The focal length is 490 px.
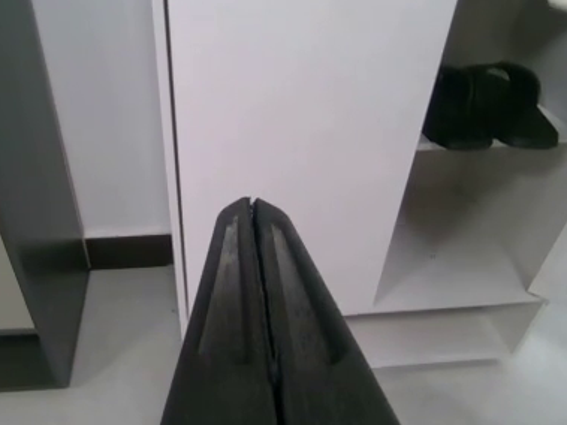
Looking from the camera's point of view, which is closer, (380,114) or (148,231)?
(380,114)

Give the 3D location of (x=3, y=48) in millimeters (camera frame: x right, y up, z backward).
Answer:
(-293, 173, -483)

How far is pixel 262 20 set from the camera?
15.51 inches

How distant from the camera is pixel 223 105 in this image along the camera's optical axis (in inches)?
16.88

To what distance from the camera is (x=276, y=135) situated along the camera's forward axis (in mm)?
455

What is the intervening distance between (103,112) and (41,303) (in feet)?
0.925

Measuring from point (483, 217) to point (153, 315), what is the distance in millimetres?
524

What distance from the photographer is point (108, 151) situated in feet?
2.333

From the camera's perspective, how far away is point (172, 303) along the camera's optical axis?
76.8cm

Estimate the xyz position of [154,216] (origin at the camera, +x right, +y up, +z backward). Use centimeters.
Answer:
(-21.4, -0.7, -79.0)

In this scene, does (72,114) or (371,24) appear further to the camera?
(72,114)

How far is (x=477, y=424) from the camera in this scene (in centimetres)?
66.7

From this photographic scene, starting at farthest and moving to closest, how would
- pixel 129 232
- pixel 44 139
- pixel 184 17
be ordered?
pixel 129 232, pixel 44 139, pixel 184 17

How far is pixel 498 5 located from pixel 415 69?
0.324 metres

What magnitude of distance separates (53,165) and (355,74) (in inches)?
16.83

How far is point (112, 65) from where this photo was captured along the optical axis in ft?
2.100

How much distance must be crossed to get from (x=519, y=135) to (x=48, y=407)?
2.176 ft

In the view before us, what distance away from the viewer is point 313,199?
50.7 centimetres

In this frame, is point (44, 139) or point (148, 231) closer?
point (44, 139)

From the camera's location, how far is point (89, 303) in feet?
2.463

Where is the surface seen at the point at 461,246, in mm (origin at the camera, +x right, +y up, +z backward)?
(247, -49, -728)

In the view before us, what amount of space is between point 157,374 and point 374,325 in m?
0.320

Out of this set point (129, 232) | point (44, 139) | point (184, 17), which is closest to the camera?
point (184, 17)
